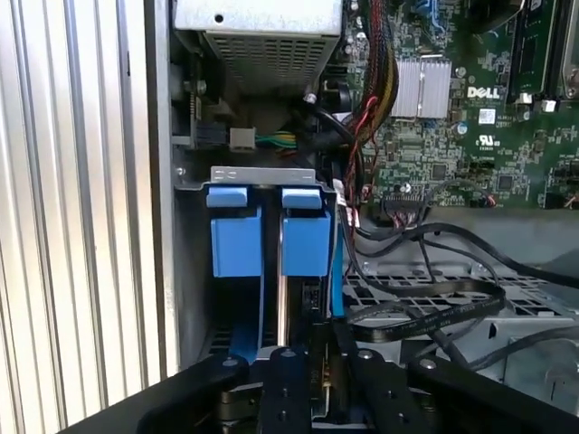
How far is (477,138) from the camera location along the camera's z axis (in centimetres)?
28.9

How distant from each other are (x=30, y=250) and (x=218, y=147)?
0.234 m

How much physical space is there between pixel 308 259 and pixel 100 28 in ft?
0.867

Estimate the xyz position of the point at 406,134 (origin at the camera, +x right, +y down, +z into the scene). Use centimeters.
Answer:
(9.4, -7.0, 28.5)

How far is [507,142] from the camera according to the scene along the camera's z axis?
291 mm

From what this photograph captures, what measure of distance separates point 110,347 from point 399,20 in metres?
0.370

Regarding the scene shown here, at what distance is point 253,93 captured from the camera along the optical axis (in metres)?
0.260

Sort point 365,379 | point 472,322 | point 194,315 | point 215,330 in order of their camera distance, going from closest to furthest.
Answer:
1. point 365,379
2. point 194,315
3. point 472,322
4. point 215,330

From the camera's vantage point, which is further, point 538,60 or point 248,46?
point 538,60

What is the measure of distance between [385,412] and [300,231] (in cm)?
9.1

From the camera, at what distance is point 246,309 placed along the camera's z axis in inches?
11.25

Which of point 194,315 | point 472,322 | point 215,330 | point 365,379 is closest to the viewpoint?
point 365,379

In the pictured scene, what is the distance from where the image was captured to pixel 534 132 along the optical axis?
291 mm

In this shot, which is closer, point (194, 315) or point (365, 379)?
point (365, 379)

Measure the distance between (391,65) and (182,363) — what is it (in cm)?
19.8

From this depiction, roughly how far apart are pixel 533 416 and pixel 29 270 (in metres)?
0.366

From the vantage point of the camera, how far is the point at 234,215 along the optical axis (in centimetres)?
15.6

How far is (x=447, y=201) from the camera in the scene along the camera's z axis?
0.975ft

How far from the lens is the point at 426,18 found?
0.882ft

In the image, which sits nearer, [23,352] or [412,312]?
[412,312]

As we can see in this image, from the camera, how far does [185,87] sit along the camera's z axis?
158 mm

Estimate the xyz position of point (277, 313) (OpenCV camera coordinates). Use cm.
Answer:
(-0.6, 4.4, 17.3)

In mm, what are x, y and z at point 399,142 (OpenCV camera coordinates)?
(89, -64, 286)
